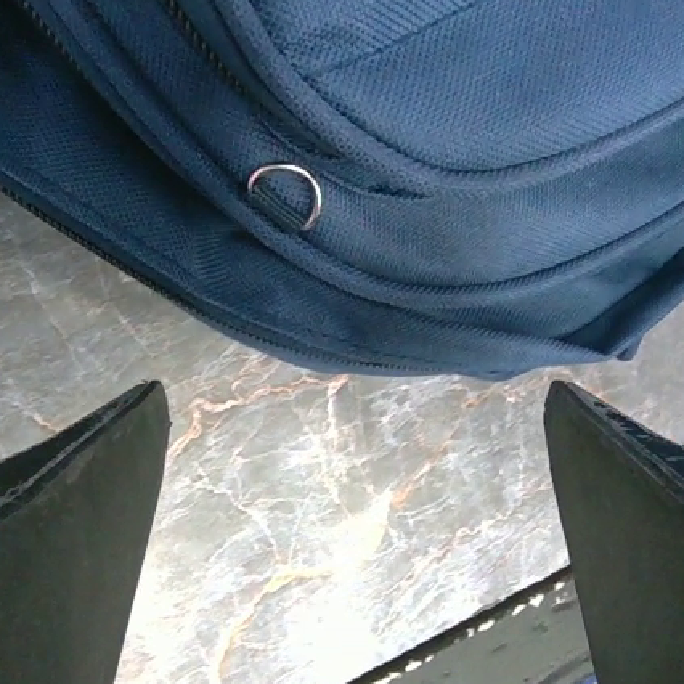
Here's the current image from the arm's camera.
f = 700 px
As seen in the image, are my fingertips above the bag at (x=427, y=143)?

No.

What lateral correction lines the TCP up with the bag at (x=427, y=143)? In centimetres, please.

1.1 centimetres to the right, roughly.

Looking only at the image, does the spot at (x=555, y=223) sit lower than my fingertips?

No.

